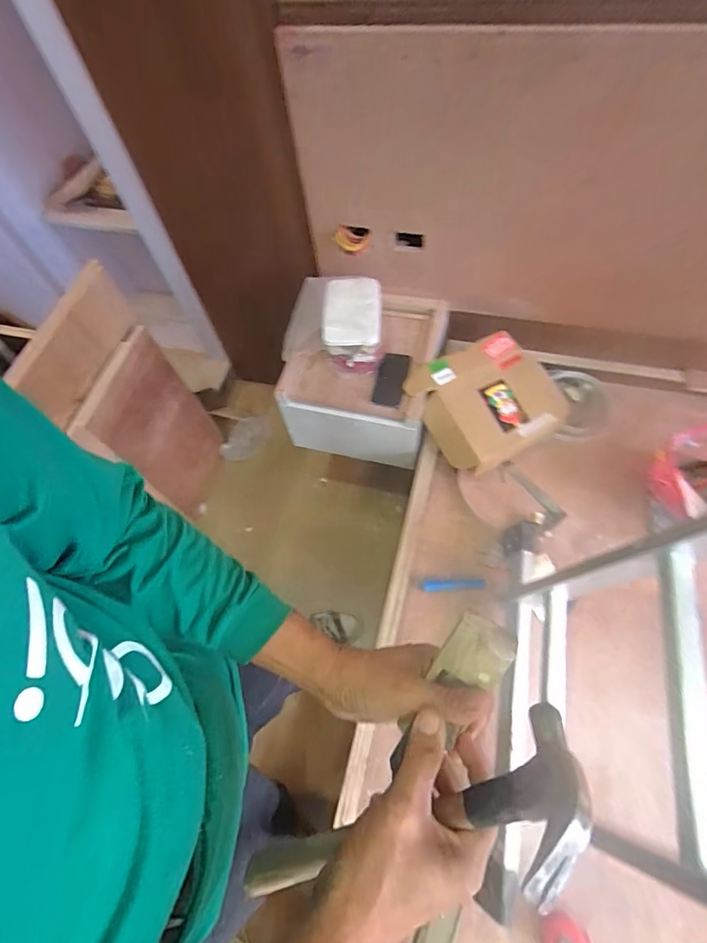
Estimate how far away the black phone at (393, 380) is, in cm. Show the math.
Opposite edges: (397, 354), (384, 407)
True span across the view ≈ 13.2 cm
Span in the image = √((397 − 384)² + (407 − 354)²) = 55 px
Focal length ≈ 450 px
Depth = focal length × true span / span in the image = 450 × 13.2 / 55 = 108.0 cm
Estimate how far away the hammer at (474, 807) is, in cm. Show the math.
Opposite edges: (246, 894), (564, 730)
True span across the view ≈ 25.3 cm
Span in the image = √((564 − 246)² + (894 − 730)²) = 358 px
Depth = focal length × true span / span in the image = 450 × 25.3 / 358 = 31.8 cm
